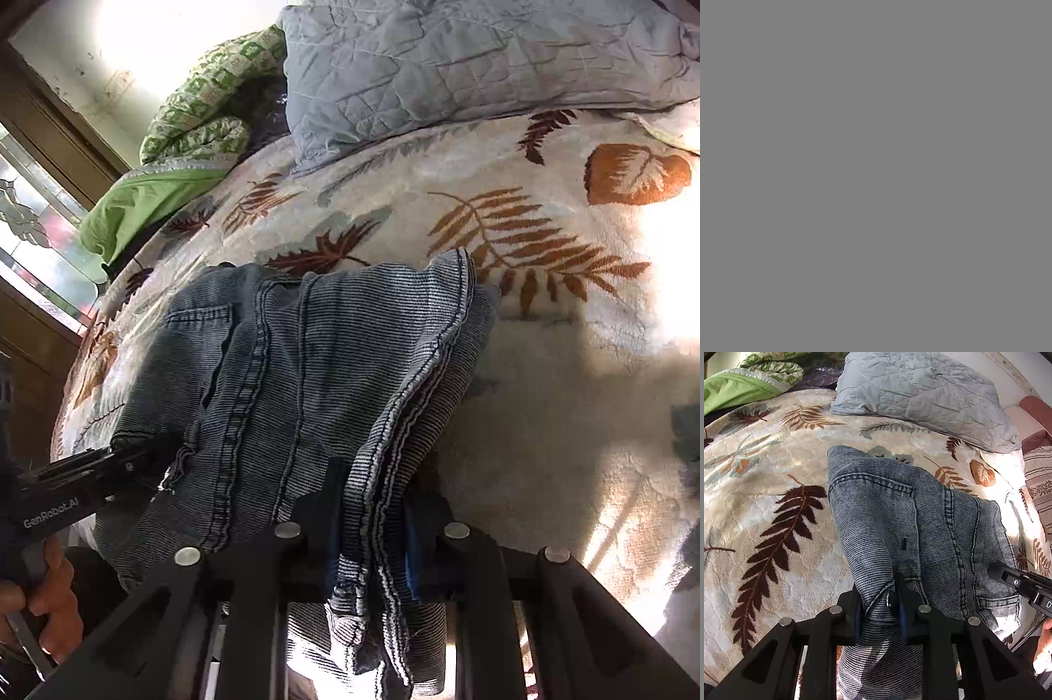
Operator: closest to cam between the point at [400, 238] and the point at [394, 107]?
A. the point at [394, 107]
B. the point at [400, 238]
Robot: B
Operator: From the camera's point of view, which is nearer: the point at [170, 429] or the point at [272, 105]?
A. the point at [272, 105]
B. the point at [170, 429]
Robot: B
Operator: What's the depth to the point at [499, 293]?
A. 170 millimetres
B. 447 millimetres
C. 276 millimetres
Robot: A
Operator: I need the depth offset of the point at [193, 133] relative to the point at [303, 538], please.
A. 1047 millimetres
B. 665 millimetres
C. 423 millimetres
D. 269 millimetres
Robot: C
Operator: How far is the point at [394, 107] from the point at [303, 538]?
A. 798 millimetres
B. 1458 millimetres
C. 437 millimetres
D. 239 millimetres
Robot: C
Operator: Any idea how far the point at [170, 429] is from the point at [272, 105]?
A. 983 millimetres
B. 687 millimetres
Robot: B
